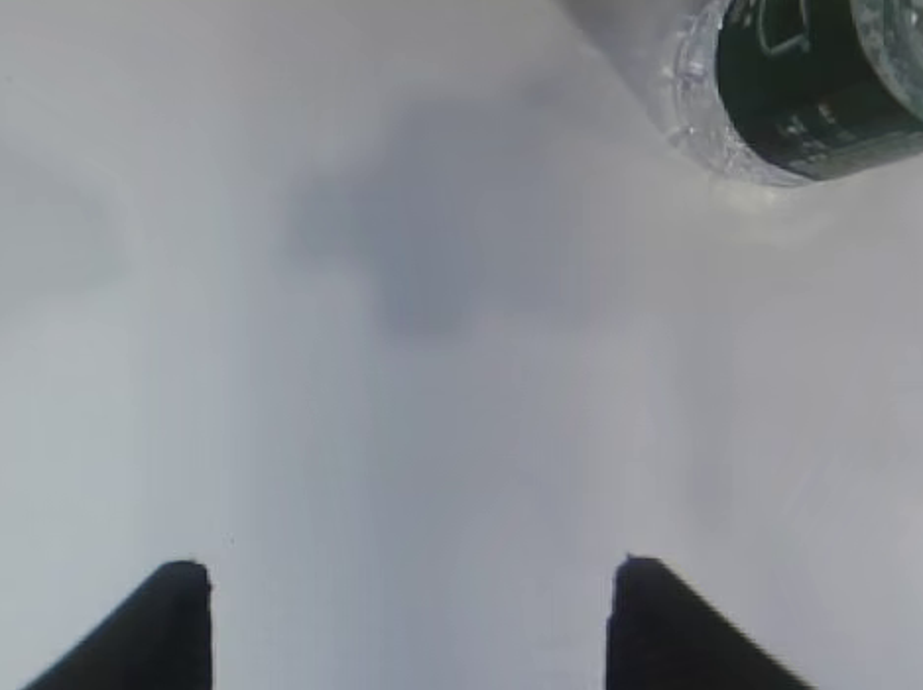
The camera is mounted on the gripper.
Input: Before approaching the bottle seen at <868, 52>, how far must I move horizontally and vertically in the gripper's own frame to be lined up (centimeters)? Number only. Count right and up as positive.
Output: (9, 6)
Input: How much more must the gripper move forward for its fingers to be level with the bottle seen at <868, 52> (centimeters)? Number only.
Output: 10
